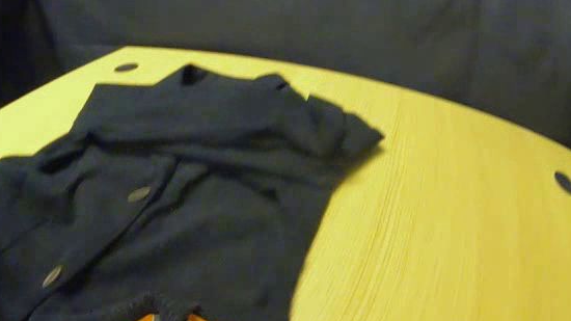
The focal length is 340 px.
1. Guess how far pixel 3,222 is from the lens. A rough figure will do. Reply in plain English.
It's about 24 centimetres away.
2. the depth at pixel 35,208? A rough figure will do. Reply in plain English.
The camera is 25 centimetres from pixel 35,208.
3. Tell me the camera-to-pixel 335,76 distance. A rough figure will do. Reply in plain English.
The depth is 60 centimetres.
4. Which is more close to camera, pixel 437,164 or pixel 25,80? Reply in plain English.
Pixel 437,164.
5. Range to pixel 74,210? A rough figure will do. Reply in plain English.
It's 26 centimetres away.
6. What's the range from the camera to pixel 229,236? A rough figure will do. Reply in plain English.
Roughly 26 centimetres.
